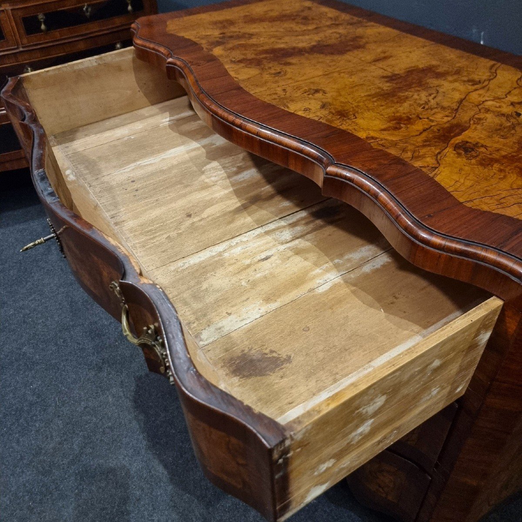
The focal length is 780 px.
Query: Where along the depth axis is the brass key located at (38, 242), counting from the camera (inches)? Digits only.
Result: 45.6
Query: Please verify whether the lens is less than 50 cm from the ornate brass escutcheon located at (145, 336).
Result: no
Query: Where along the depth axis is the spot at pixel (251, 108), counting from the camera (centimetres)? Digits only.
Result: 111.9
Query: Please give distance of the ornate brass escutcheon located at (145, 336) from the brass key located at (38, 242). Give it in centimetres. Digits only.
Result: 31.6
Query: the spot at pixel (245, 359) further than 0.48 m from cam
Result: yes
